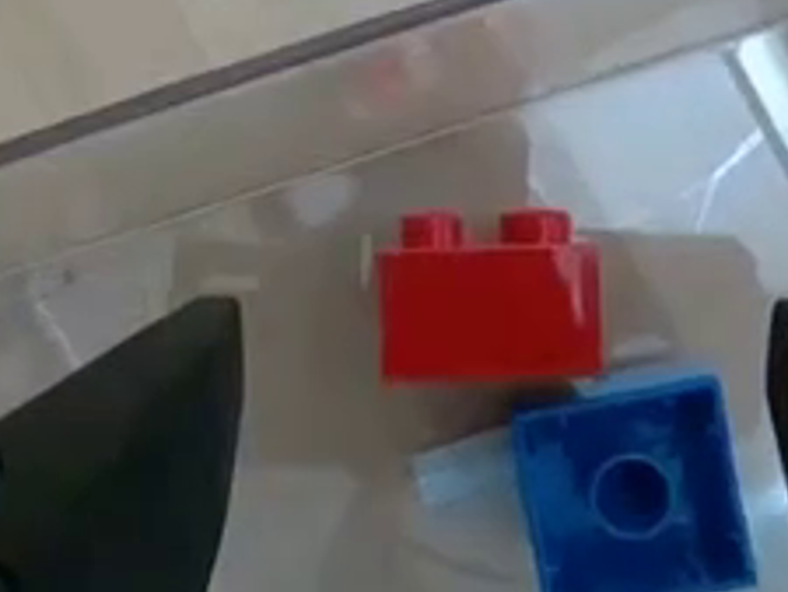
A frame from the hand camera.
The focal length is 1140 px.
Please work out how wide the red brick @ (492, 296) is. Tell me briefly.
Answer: Around 2 centimetres, I'd say.
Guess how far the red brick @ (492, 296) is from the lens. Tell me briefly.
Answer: That's 17 centimetres.
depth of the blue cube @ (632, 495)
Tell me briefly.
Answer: The depth is 17 centimetres.
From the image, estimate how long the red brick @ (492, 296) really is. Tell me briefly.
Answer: It comes to about 3 centimetres.
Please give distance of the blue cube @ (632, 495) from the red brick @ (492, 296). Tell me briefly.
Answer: It comes to 4 centimetres.
